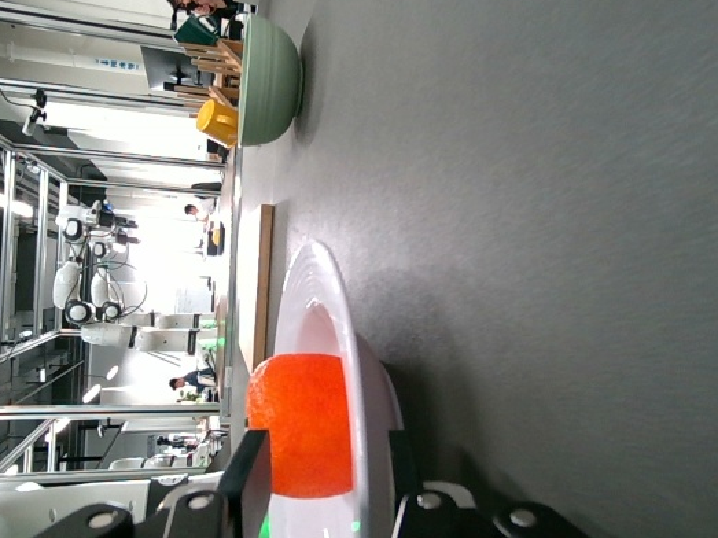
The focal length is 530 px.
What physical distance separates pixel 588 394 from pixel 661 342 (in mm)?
23

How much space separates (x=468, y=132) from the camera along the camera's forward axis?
0.18 m

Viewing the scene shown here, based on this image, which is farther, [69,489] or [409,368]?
[69,489]

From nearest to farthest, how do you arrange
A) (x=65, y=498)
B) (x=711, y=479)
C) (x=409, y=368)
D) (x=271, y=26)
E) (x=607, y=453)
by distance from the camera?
(x=711, y=479) < (x=607, y=453) < (x=409, y=368) < (x=271, y=26) < (x=65, y=498)

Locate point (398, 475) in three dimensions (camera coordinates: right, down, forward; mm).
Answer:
(10, 50, 129)

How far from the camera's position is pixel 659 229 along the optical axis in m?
0.10

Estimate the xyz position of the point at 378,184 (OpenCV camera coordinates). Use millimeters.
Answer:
(10, -44, 276)

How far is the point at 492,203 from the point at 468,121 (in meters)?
0.04

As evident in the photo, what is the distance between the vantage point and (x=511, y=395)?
147mm

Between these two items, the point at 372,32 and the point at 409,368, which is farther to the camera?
the point at 372,32

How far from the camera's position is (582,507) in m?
0.12

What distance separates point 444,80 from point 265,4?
993 mm

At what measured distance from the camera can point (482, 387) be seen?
0.16 meters

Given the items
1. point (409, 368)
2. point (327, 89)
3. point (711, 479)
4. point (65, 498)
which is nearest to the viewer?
point (711, 479)

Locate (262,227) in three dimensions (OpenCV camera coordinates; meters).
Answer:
(-0.130, -0.057, 0.720)

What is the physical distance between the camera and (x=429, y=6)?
22.5cm

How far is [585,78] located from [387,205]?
0.456 feet

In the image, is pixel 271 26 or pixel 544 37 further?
pixel 271 26

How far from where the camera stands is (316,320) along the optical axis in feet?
0.93

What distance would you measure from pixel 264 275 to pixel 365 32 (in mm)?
447

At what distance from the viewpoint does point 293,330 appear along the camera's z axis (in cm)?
31.0

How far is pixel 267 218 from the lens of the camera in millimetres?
719

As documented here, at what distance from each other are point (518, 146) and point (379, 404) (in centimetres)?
9.0
